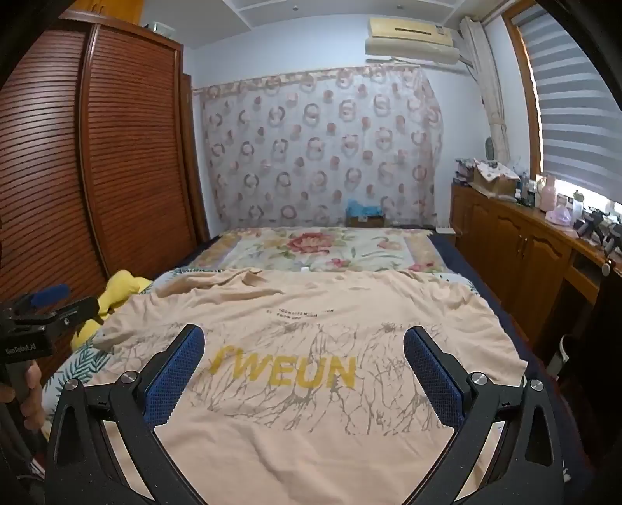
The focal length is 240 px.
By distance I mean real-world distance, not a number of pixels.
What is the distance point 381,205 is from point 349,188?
0.33 meters

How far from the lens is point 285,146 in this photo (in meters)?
1.97

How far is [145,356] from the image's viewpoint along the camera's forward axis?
257mm

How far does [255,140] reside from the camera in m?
1.98

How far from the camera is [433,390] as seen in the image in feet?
0.23

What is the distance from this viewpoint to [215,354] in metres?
0.27

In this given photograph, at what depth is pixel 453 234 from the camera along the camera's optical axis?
1862 mm

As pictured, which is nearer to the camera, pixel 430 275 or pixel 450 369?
pixel 450 369

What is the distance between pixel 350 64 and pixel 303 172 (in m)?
1.13

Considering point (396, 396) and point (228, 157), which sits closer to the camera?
point (396, 396)

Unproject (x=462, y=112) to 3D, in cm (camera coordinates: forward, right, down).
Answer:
(154.4, 145.1, -133.8)

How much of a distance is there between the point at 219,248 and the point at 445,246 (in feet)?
4.15

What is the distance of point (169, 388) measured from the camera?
68mm

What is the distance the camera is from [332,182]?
2.04m

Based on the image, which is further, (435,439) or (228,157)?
(228,157)

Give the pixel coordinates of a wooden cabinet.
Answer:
[525,249]

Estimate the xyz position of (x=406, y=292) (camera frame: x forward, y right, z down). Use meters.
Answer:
(0.356, 0.162, 0.056)

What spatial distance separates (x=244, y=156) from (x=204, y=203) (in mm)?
645
